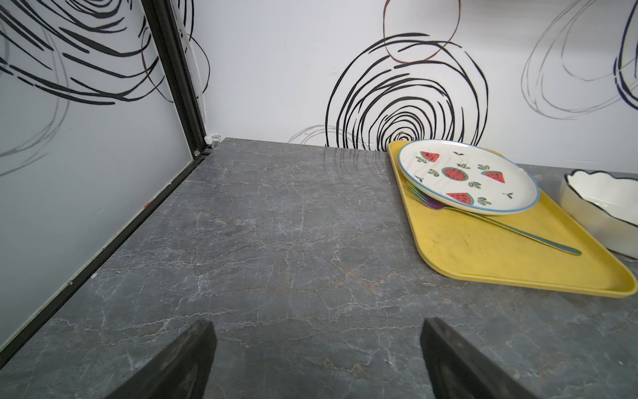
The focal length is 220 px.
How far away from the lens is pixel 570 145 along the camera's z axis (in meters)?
0.439

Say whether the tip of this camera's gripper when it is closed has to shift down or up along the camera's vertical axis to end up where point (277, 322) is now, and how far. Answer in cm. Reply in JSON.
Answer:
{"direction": "down", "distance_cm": 5.1}

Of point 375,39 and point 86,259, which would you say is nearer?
point 86,259

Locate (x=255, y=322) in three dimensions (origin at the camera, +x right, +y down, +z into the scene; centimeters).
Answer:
(-5.5, 10.1, 19.9)

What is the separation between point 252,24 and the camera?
0.390 meters

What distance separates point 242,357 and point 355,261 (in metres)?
0.137

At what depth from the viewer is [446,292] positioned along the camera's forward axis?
8.96 inches

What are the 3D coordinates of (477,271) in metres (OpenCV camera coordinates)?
(0.176, 0.072, 0.244)

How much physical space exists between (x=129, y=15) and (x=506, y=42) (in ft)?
1.946

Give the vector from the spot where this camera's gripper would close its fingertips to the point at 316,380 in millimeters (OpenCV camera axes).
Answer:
(0, 77, 74)

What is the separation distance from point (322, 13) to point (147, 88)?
0.314 meters

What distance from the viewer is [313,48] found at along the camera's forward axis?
1.308ft

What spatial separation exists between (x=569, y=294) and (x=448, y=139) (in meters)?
0.311

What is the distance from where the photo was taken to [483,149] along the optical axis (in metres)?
0.440

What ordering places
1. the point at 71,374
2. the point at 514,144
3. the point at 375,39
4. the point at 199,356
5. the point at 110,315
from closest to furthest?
the point at 199,356, the point at 71,374, the point at 110,315, the point at 375,39, the point at 514,144

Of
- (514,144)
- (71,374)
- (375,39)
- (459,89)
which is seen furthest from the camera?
(514,144)

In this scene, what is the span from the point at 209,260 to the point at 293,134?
1.023 feet

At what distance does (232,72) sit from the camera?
0.430 m

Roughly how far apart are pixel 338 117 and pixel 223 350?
1.328 ft

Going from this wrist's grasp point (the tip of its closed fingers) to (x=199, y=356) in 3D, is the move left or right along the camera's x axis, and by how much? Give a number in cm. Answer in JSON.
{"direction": "left", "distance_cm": 4.4}

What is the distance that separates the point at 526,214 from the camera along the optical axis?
31.9 centimetres

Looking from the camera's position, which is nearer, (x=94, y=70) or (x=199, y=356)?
(x=199, y=356)

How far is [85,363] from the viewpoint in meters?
0.172

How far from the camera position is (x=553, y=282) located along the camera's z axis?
23.8 centimetres

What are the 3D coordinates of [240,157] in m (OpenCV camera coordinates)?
(-0.143, -0.077, 0.416)

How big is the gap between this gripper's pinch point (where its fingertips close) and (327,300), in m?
0.128

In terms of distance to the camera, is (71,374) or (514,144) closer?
(71,374)
